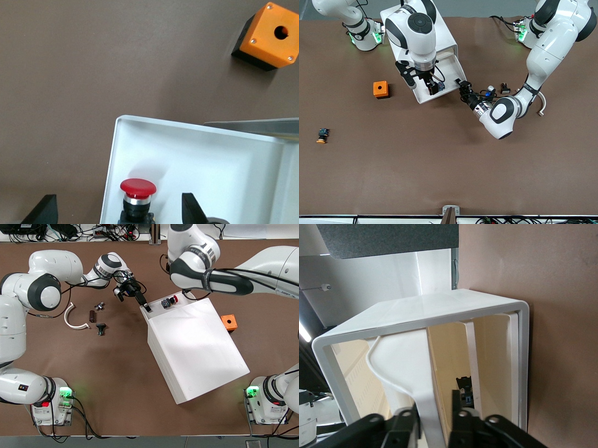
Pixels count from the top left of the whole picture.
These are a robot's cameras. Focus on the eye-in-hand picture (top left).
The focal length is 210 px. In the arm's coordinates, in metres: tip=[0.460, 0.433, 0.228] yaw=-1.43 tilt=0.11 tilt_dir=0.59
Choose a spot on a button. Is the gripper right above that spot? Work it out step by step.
Button: pixel (137, 208)
Going straight down, the gripper lands at: (126, 172)
Offset right in the picture ~ 0.012 m
Offset up in the picture ~ -0.032 m
Picture right, in the arm's axes = (cos(yaw), sin(yaw)) = (cos(-1.43), sin(-1.43)) = (0.140, -0.990)
Picture up, in the arm's axes = (-sin(yaw), cos(yaw)) = (0.990, 0.140)
Move = offset right * picture right + offset up * picture up = 0.012 * (0.140, -0.990) + (-0.032) * (0.990, 0.140) = (-0.030, -0.016) m
Goal = tip + move = (0.460, 0.433) + (-0.030, -0.016) = (0.430, 0.417) m
Length of the move = sqrt((-0.030)**2 + (-0.016)**2) = 0.034 m
Lined up (within 0.02 m)? 0.034 >= 0.02, so no
